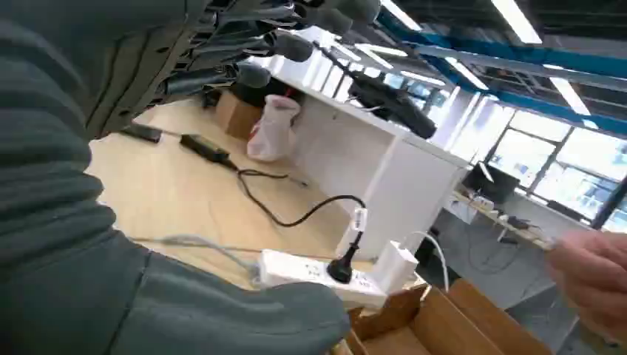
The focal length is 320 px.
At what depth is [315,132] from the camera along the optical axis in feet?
3.29

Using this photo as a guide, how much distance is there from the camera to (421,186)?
0.58 meters

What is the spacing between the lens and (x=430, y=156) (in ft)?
1.81

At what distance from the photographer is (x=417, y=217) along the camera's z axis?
62.1 centimetres

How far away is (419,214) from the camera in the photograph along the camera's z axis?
2.038 feet
